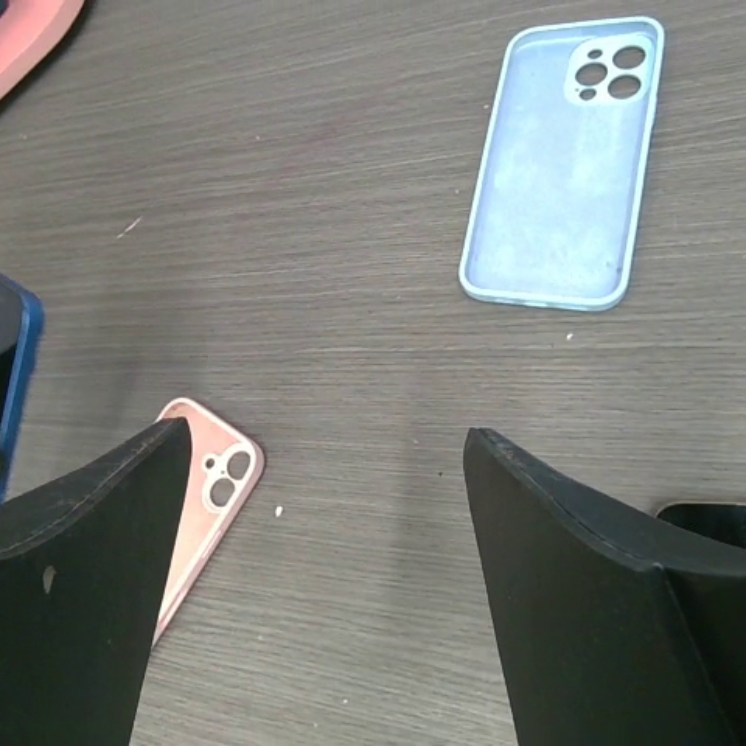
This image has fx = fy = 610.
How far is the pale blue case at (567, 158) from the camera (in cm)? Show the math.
Physical size ≈ 8.4 cm
Opposite edges: (485, 146), (644, 171)
Apparent size = √((644 − 485)² + (171 − 146)²) = 161 px
Depth = focal length × physical size ÷ apparent size = 610 × 8.4 ÷ 161 = 31.8 cm
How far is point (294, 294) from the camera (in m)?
0.362
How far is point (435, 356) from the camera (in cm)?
31.7
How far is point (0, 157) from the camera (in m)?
0.519
